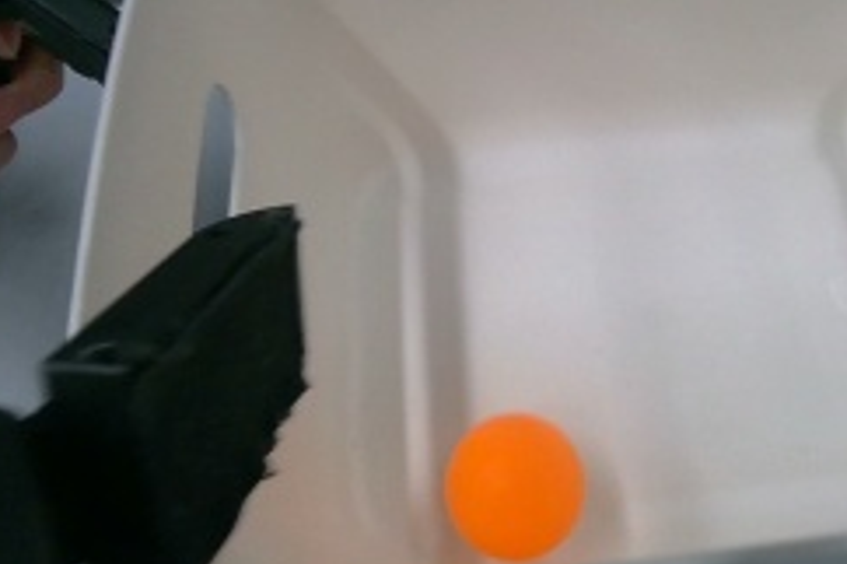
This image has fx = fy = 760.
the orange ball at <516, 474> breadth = 4.2 centimeters
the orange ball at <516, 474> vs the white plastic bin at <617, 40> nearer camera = the orange ball
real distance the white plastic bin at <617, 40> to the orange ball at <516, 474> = 15.6 centimeters
